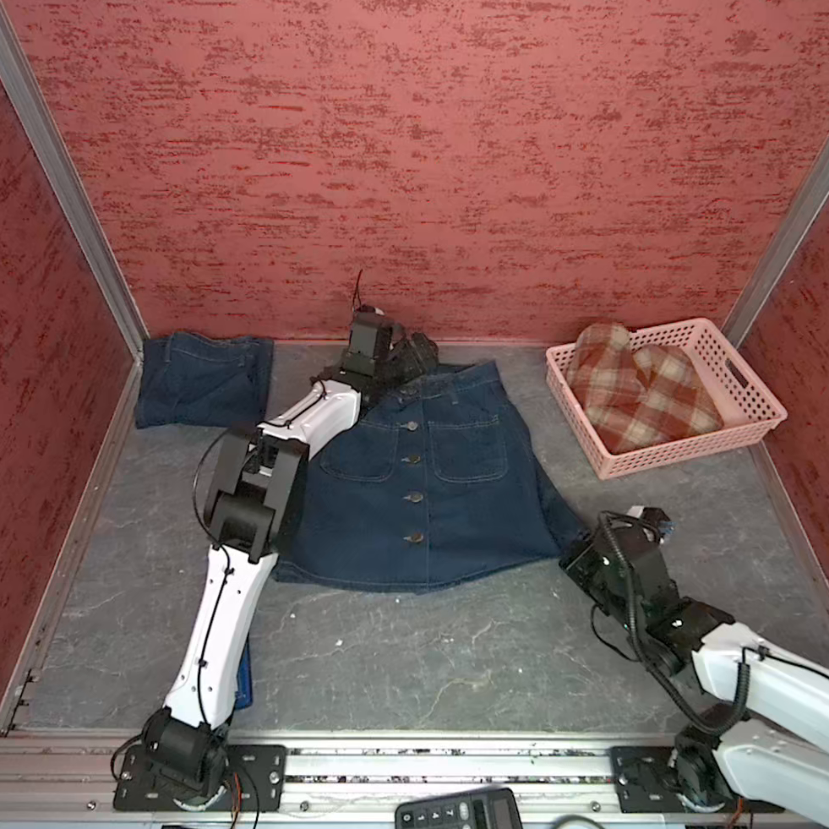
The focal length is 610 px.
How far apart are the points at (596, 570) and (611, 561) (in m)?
0.104
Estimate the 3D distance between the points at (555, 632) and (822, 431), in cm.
55.6
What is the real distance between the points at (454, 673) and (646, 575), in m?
0.323
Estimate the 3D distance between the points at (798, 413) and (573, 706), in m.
0.643
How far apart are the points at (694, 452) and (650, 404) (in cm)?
11.7
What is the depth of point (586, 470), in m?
1.062
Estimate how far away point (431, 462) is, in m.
1.049
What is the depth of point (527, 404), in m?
1.155
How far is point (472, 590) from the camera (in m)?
0.914
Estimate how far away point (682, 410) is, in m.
1.111
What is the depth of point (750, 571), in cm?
94.0
